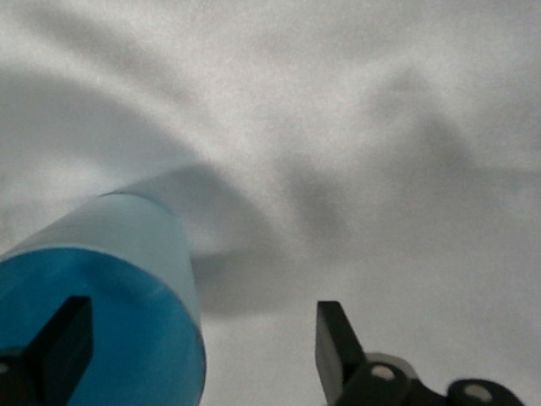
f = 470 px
the blue cup located at (117, 251) L/R ... left
the blue cup located at (117, 251) depth (from camera) ... 13.0 cm
